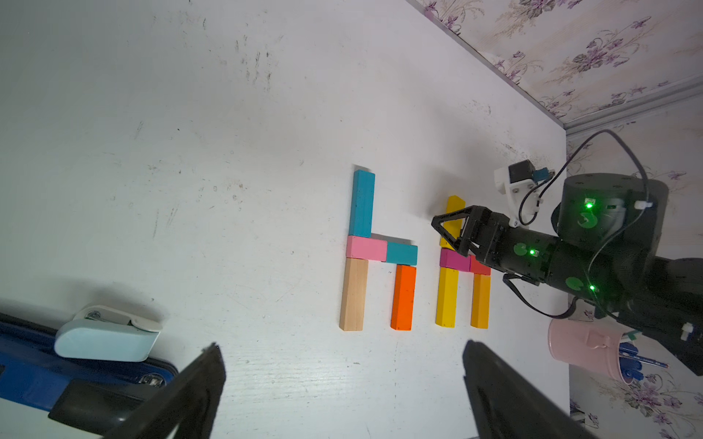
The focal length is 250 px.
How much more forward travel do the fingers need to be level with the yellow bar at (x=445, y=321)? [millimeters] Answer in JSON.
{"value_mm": 226}

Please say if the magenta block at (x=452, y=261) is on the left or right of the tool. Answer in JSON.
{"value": "right"}

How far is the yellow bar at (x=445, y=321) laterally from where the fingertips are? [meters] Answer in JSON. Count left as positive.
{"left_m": -0.160}

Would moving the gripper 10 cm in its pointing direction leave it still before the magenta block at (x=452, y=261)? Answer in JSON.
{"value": true}

